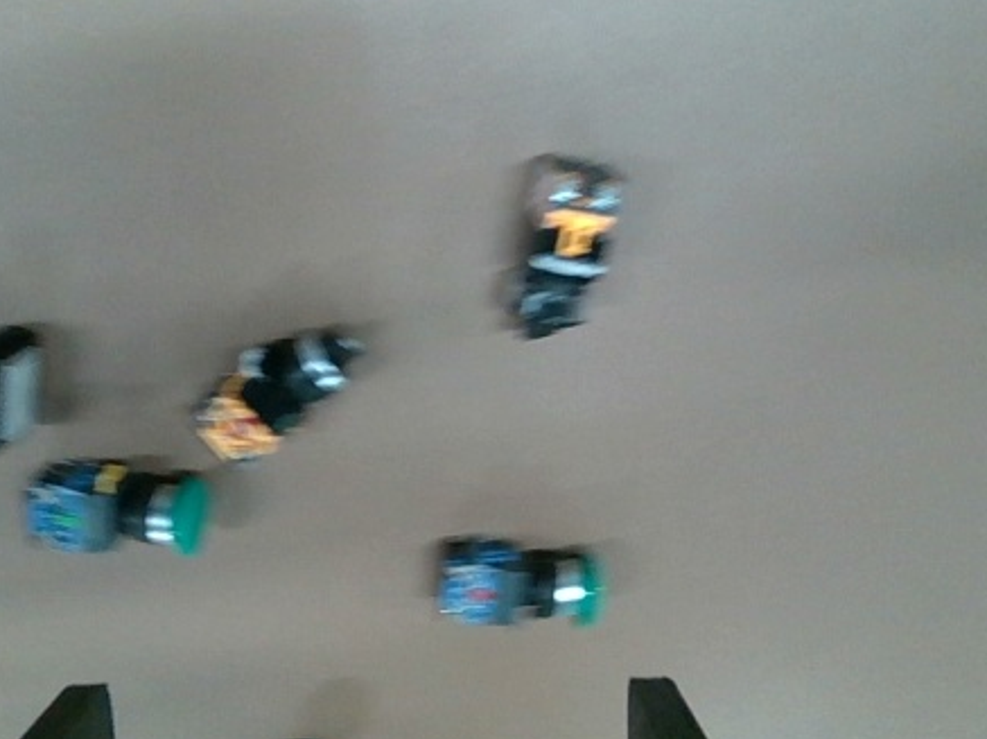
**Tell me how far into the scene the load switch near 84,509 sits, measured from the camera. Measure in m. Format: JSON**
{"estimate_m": 0.40}

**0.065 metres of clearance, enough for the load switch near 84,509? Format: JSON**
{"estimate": true}

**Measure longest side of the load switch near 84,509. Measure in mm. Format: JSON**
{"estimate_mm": 83}

